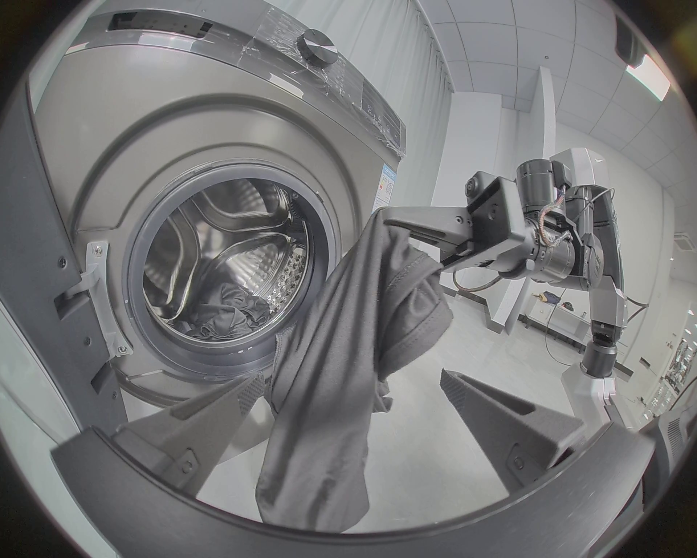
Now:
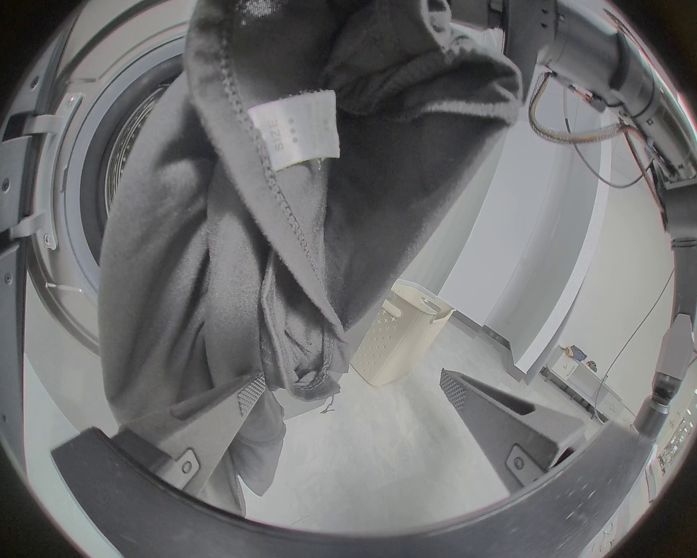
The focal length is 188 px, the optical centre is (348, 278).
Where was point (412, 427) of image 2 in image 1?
[409, 391]
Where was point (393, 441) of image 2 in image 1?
[397, 406]
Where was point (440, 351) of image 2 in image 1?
hidden
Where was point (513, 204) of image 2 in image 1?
[465, 173]
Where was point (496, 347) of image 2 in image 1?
[473, 306]
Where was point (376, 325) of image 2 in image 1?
hidden
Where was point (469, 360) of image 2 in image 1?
[450, 325]
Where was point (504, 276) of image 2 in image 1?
hidden
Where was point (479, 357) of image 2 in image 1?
[459, 320]
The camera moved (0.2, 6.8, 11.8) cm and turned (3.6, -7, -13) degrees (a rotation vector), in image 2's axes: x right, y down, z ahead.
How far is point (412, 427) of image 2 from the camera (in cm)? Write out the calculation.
Match in image 1: (409, 391)
Lens distortion: too large to triangulate
Estimated depth: about 51.6 cm
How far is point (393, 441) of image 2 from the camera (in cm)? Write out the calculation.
Match in image 1: (397, 406)
Lens distortion: too large to triangulate
Estimated depth: about 44.6 cm
